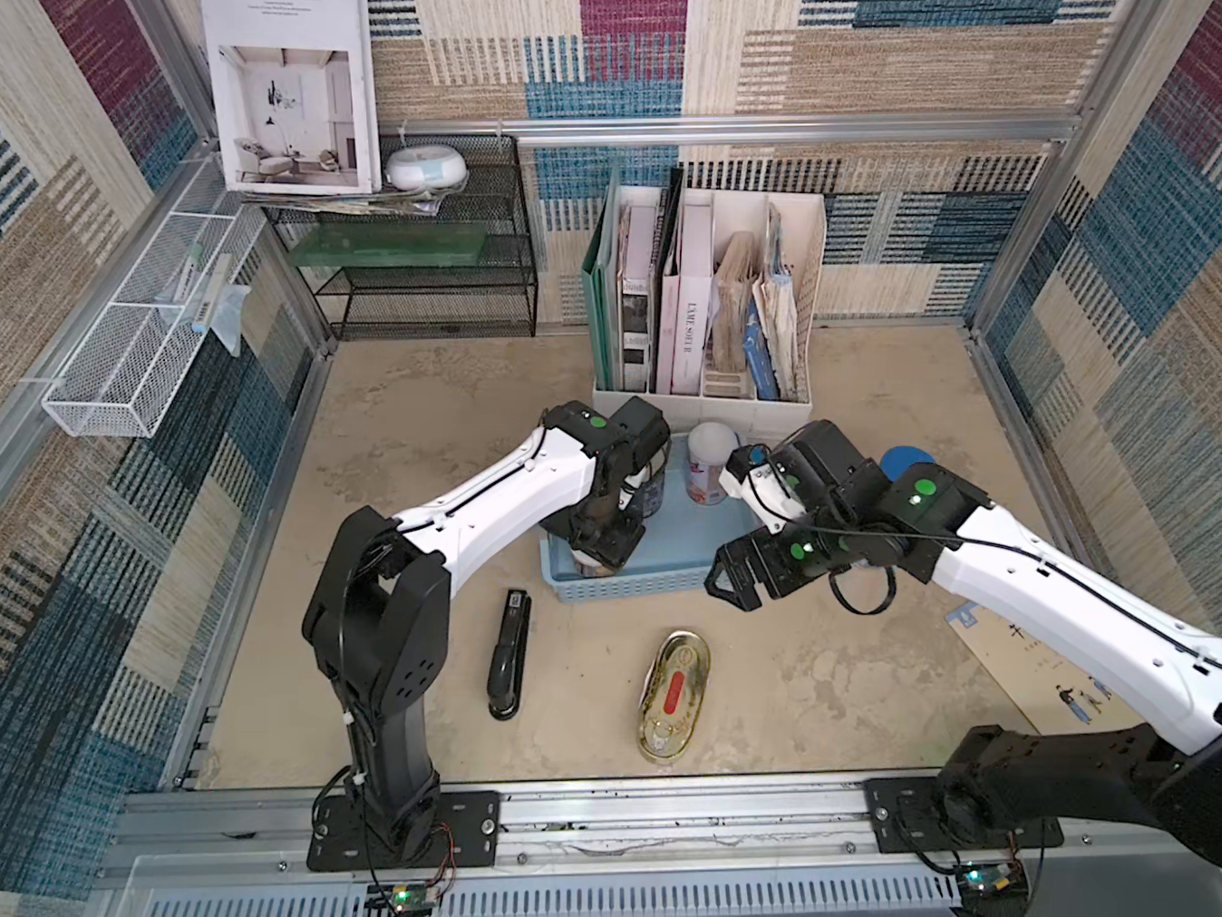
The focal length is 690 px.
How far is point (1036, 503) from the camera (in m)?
1.018
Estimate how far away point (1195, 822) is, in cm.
43.5
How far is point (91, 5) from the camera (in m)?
0.744
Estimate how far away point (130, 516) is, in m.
0.789
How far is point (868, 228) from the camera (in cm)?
112.9
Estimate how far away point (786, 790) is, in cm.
78.7
